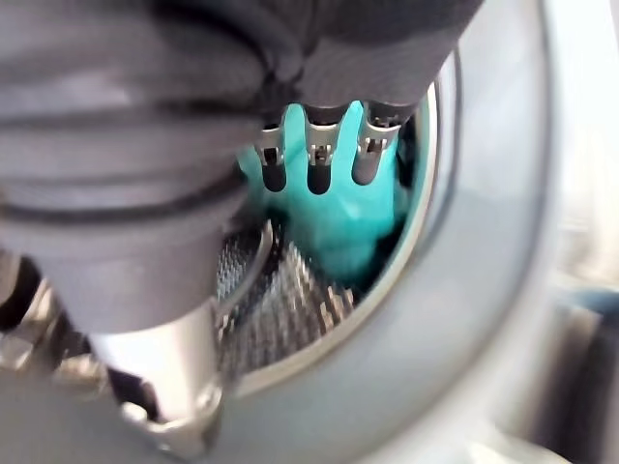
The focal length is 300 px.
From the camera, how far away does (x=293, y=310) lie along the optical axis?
0.358 ft

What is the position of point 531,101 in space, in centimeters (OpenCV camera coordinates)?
(10.2, -6.2, 13.1)

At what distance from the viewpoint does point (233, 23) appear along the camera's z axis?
45 millimetres

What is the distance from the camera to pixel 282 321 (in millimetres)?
106

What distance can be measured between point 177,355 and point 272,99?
6.3 centimetres

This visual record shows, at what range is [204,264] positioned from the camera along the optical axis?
55 mm

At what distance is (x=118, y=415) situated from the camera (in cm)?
9.3

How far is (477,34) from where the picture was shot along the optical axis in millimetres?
134

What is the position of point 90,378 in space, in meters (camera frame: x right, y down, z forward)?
(-0.071, 0.046, 0.106)

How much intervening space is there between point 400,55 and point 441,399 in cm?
9.7

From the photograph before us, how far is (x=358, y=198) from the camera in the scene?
141mm

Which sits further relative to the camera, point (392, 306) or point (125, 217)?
point (392, 306)

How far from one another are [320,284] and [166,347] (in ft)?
0.227

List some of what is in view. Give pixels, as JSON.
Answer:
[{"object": "perforated drum", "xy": [281, 304]}, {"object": "teal cloth", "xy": [340, 227]}]

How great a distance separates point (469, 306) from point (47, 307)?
0.518ft

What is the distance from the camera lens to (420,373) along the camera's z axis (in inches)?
3.68

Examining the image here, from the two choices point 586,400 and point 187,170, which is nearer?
point 187,170

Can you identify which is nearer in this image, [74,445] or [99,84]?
[99,84]
